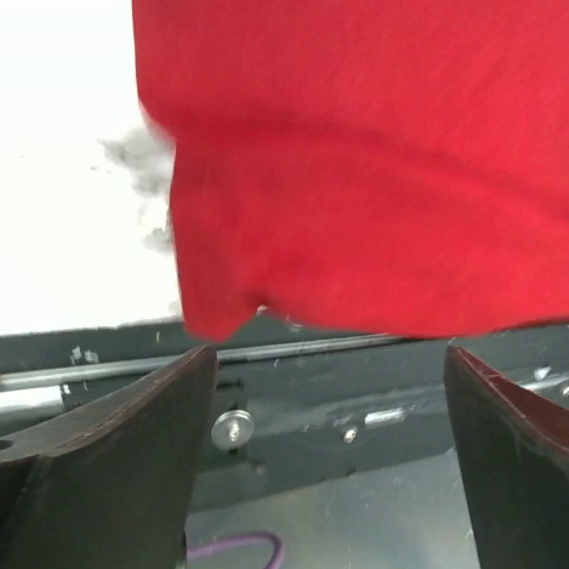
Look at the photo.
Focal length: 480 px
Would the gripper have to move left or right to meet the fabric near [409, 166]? right
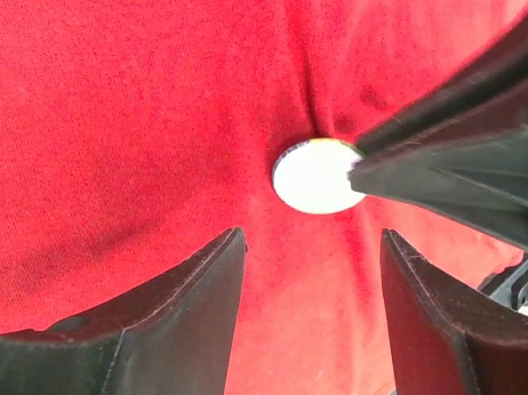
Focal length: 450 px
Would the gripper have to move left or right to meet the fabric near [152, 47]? left
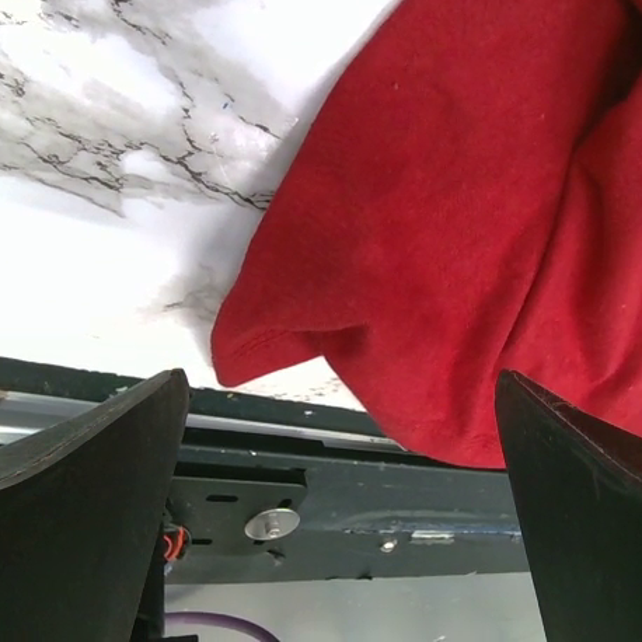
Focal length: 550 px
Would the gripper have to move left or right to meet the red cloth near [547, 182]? right
